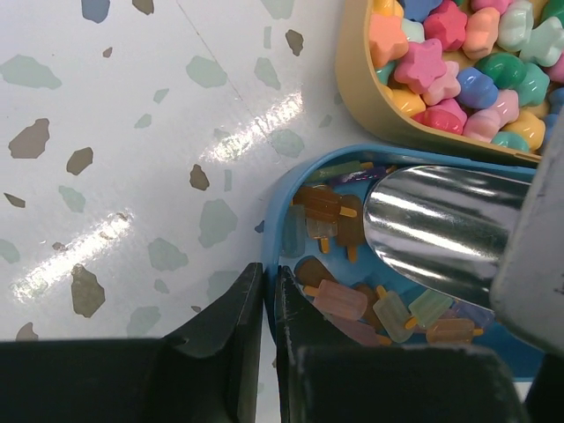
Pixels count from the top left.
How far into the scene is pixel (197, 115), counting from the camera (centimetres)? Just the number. 16.2
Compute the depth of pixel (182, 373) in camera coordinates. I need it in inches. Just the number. 2.2
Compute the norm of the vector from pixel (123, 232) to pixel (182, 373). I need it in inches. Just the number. 4.7
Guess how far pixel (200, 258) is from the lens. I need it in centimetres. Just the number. 16.8
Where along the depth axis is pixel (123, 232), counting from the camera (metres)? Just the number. 0.159
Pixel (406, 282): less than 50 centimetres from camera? yep
